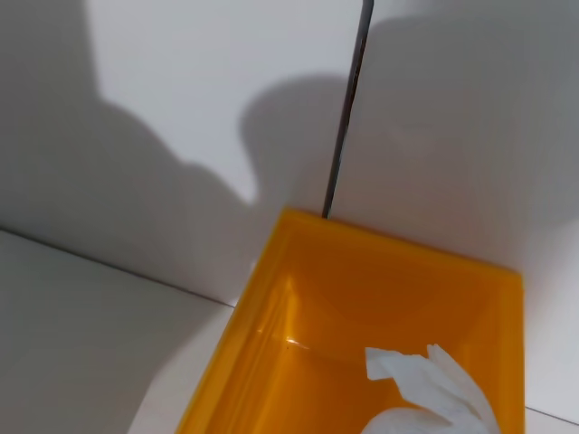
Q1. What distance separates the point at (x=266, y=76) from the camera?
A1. 267 millimetres

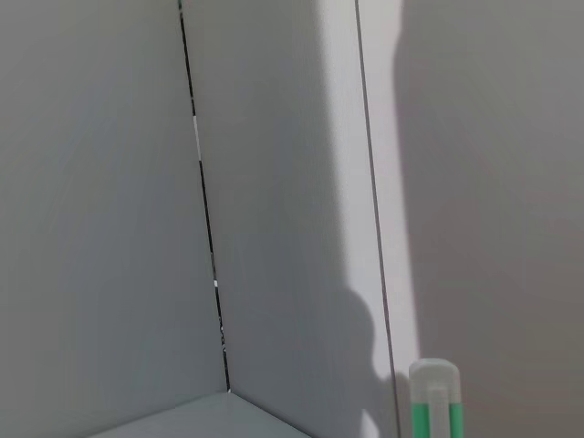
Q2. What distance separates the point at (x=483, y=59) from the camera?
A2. 415 millimetres

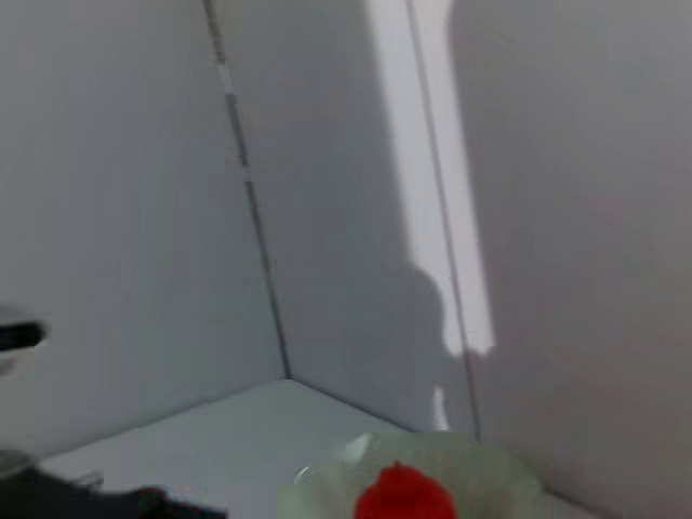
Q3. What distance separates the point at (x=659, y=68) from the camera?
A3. 397 millimetres

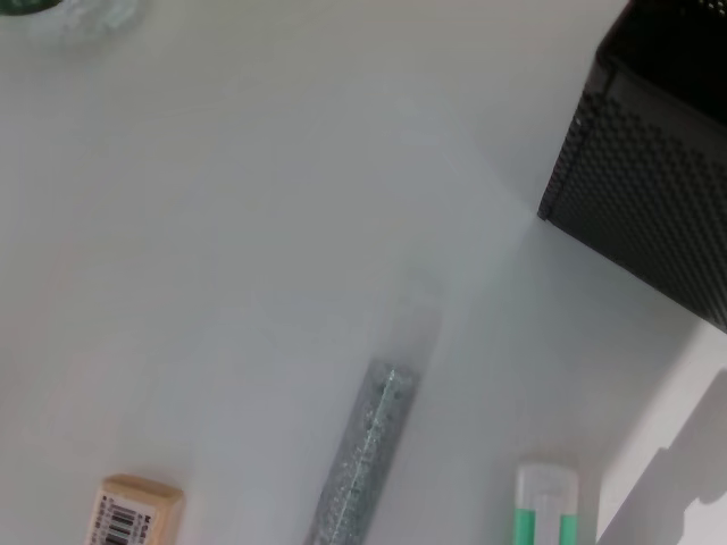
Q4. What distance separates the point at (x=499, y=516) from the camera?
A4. 187 millimetres

